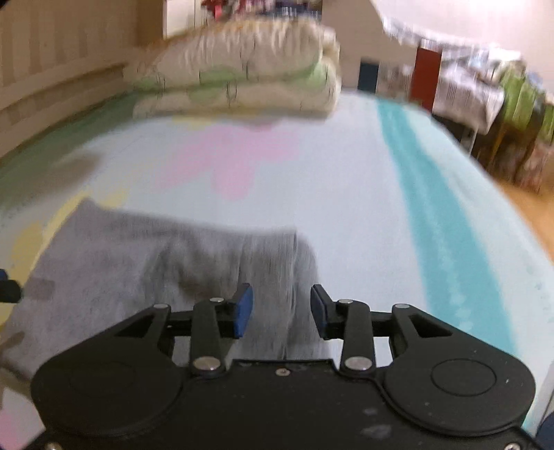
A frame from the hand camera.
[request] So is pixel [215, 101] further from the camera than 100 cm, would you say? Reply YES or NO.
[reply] NO.
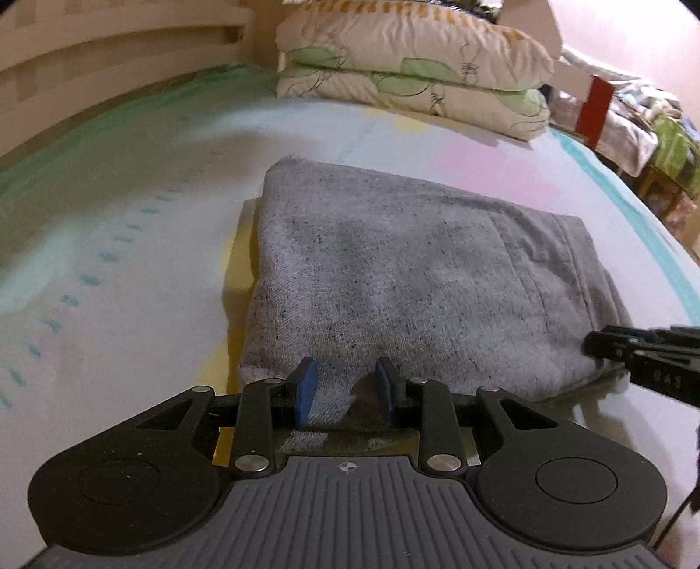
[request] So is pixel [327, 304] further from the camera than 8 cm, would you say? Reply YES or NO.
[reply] YES.
